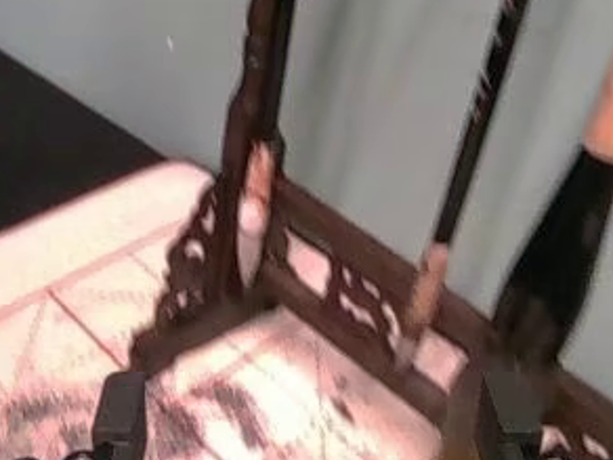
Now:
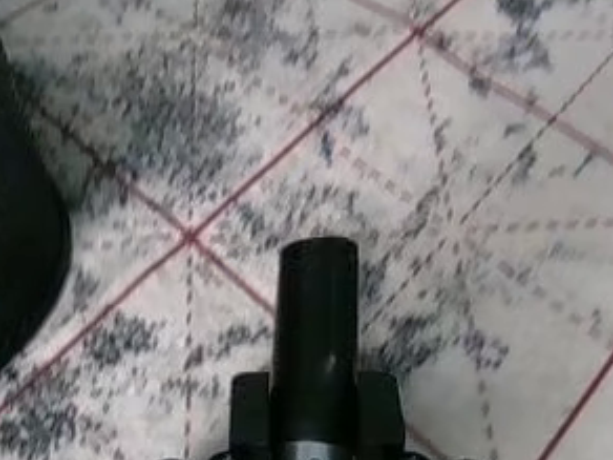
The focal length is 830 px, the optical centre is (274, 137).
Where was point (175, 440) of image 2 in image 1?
out of view
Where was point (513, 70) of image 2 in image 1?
out of view
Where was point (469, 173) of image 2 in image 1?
out of view
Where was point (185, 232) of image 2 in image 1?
out of view
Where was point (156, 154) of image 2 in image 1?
out of view
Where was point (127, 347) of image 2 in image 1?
out of view
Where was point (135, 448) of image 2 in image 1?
out of view
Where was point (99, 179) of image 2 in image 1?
out of view
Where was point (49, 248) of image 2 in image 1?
out of view
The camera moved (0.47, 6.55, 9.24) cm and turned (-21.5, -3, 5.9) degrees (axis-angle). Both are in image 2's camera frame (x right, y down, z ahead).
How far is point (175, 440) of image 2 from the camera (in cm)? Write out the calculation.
In image 1: out of view, so can't triangulate
Depth ≈ 18.7 cm
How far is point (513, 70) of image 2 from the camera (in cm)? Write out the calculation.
In image 1: out of view, so can't triangulate
Depth ≈ 25.4 cm
